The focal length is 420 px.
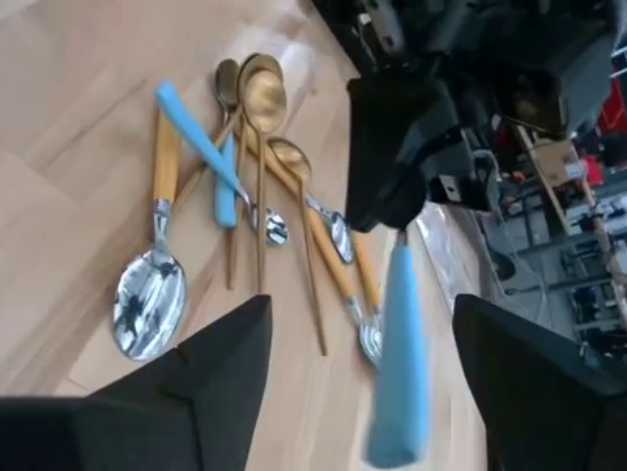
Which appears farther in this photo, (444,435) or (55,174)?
(444,435)

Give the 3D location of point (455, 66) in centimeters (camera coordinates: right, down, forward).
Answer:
(7.4, -8.8, 21.8)

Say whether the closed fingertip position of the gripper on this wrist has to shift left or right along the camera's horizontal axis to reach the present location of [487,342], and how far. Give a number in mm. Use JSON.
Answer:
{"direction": "right", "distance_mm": 23}

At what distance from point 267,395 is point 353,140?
0.615 feet

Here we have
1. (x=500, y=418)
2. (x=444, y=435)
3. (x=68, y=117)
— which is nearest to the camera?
(x=500, y=418)

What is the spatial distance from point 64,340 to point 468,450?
1.621 feet

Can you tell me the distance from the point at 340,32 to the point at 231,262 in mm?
428

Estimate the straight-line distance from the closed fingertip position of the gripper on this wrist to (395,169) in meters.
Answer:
0.121

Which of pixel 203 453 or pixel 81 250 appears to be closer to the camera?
pixel 203 453

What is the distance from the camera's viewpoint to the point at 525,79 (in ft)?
0.678

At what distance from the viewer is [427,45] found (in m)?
0.218

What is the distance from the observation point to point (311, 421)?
0.325m

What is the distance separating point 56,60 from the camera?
25.3 cm

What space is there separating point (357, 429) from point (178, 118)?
29.0 centimetres

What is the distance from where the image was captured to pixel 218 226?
0.314 m

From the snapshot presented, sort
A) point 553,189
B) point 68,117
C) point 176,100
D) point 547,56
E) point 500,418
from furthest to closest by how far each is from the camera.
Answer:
1. point 553,189
2. point 176,100
3. point 68,117
4. point 547,56
5. point 500,418

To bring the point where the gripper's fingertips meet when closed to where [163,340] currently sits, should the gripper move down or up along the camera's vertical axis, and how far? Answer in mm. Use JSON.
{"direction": "down", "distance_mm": 43}

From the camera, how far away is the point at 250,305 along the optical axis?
0.098m

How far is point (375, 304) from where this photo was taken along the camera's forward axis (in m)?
0.443

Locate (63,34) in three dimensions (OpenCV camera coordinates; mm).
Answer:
(-154, -123, 261)

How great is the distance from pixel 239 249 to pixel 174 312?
0.269 feet

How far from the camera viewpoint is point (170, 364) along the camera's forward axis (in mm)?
67

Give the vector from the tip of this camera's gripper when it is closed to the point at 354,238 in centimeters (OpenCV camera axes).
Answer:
(3.2, -1.5, 34.6)

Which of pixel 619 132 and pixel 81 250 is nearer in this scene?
pixel 81 250

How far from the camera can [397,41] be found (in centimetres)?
20.7

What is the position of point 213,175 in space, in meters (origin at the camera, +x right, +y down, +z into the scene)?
(-0.076, -0.045, 0.325)

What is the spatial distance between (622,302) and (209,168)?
4538 mm
